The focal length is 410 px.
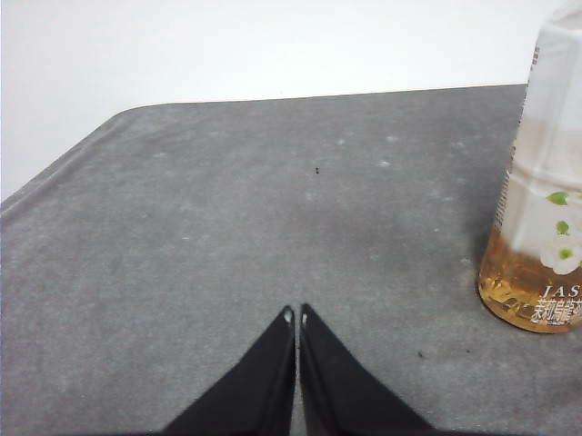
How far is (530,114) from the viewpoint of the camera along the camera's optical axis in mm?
208

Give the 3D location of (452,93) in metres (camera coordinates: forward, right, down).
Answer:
(0.654, 0.244, -0.198)

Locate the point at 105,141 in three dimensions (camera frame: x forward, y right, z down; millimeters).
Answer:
(594, -274, -111)

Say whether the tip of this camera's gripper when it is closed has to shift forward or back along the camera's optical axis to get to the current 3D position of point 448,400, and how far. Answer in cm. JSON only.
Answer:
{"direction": "forward", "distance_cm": 10.0}

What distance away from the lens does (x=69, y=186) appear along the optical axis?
1.573ft

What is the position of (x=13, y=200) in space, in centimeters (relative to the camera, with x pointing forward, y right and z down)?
(46.2, -31.7, -2.1)

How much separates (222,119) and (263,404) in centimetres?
60.1

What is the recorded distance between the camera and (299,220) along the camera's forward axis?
38.2cm

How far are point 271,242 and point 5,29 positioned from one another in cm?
62.4

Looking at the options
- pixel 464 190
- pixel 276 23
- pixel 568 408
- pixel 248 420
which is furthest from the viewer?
pixel 276 23

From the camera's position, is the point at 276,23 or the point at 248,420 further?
the point at 276,23

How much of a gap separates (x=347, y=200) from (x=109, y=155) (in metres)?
0.337

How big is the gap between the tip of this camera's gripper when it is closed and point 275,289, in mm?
185

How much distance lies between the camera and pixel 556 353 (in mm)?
242

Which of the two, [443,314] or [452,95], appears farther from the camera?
[452,95]

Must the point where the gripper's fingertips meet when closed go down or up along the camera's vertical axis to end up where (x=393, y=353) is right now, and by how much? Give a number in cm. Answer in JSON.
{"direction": "down", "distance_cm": 5.2}

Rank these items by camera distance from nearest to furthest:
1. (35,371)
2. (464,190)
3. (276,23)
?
(35,371), (464,190), (276,23)

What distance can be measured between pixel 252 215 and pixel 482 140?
297 mm

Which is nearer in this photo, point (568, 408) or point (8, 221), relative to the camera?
point (568, 408)

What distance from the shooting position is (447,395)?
0.226 metres

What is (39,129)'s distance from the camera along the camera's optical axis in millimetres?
744

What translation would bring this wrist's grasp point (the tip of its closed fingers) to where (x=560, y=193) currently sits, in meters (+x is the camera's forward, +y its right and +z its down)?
(0.083, 0.129, -0.042)

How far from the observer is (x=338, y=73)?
2.191ft

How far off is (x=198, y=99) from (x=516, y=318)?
60.8 centimetres

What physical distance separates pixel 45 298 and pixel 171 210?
0.136 m

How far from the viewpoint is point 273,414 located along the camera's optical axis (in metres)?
0.082

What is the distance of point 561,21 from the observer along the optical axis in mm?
185
